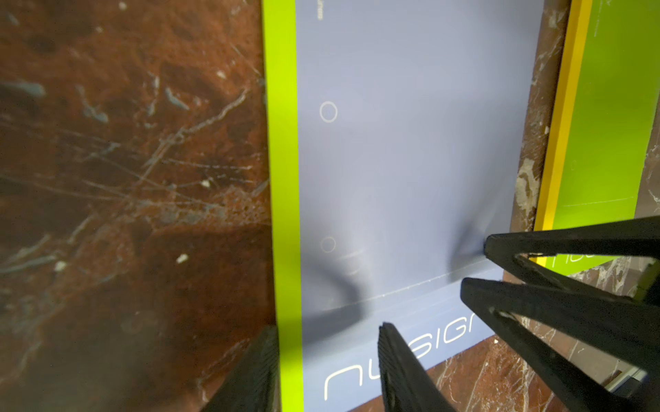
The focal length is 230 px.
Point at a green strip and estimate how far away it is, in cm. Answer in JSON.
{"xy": [284, 179], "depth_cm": 8.6}
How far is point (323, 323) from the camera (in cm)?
10.2
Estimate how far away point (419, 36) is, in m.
0.10
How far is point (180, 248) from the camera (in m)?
0.08
